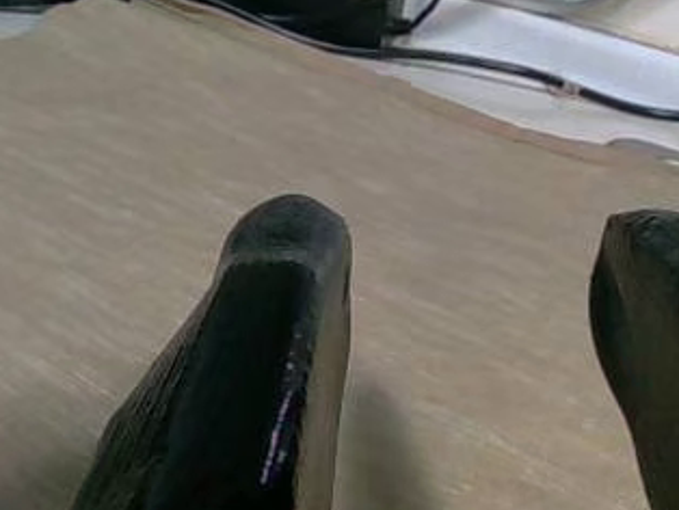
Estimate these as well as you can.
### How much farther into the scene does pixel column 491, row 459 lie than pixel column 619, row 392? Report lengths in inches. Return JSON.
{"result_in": 4.0}

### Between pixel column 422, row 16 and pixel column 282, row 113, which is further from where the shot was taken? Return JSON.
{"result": "pixel column 422, row 16"}

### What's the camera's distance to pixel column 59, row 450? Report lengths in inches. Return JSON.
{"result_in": 7.3}

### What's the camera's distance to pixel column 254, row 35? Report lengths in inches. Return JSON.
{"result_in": 17.6}

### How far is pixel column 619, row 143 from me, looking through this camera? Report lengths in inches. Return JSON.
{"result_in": 16.6}

